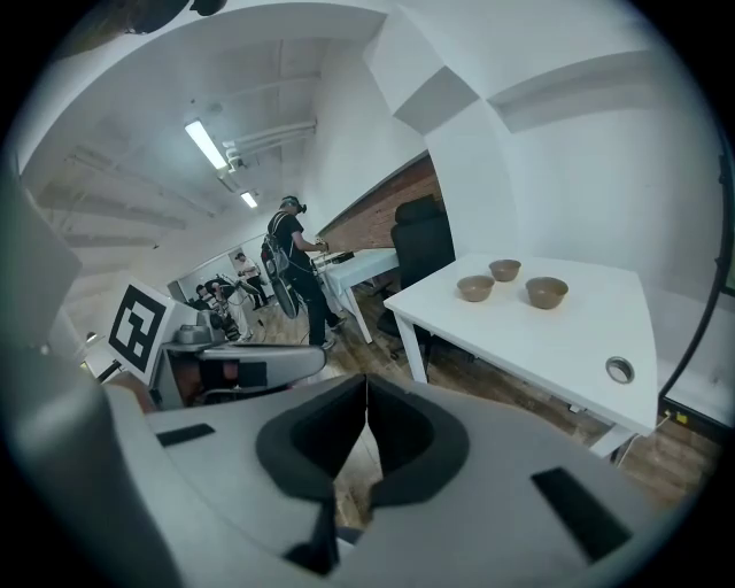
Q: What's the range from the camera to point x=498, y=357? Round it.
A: roughly 29 cm
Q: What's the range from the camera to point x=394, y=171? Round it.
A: roughly 122 cm
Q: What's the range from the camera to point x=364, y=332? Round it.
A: roughly 162 cm
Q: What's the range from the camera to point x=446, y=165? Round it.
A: roughly 77 cm
